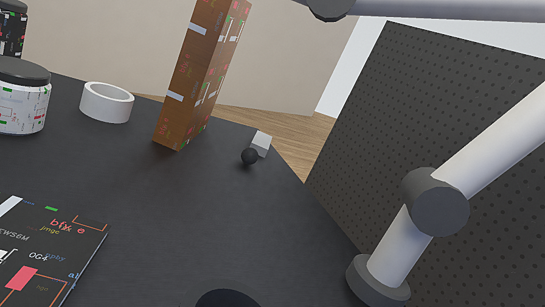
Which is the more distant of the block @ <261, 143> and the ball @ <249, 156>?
The block

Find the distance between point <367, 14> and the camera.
19.0 inches

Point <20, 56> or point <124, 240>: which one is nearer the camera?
Point <124, 240>

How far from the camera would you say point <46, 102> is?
21.1 inches

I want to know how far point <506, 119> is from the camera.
17.1 inches

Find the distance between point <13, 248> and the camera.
13.0 inches

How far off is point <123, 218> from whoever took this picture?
17.8 inches

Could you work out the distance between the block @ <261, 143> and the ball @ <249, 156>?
5.1 inches

